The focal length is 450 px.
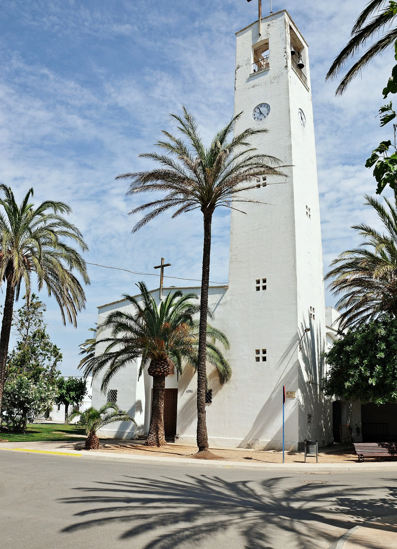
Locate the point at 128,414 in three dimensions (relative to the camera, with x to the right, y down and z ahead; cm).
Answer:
(-420, 832, 2686)

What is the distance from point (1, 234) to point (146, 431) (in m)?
14.4

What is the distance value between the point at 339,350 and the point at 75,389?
28.1 metres

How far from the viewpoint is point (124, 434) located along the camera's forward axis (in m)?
27.3

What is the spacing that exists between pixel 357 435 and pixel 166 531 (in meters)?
24.8

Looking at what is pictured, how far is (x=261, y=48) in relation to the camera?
98.6 ft

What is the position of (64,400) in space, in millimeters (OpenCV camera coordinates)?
(-12781, 11997, 42875)

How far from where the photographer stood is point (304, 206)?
2586cm

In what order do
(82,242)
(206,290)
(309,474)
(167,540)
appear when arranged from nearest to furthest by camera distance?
1. (167,540)
2. (309,474)
3. (206,290)
4. (82,242)

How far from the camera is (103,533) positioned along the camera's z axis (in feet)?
21.3

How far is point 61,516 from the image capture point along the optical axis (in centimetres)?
729

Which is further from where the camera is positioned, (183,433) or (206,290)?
(183,433)

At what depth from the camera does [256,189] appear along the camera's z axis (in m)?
26.1

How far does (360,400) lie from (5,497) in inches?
899

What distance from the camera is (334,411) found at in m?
29.0

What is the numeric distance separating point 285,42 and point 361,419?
24.5 meters

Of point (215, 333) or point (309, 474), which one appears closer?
point (309, 474)

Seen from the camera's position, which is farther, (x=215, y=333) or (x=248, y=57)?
(x=248, y=57)

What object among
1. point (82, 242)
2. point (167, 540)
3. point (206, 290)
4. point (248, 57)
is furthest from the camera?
point (248, 57)

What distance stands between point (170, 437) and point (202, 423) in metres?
9.68

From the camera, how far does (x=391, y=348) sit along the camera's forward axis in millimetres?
20062

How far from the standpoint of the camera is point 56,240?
22203 millimetres

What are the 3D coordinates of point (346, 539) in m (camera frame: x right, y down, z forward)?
(2.08, 3.73, 6.34)
